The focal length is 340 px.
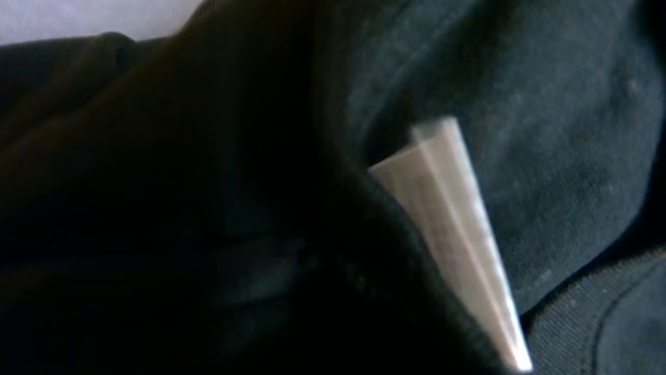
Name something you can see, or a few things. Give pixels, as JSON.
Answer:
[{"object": "white label", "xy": [457, 229]}]

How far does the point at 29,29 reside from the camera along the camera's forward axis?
16.3 cm

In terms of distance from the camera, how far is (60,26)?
0.167 meters

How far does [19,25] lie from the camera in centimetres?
16.2

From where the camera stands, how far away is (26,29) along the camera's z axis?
16.2 cm

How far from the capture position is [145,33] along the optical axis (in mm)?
178

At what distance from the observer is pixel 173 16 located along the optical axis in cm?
18.3
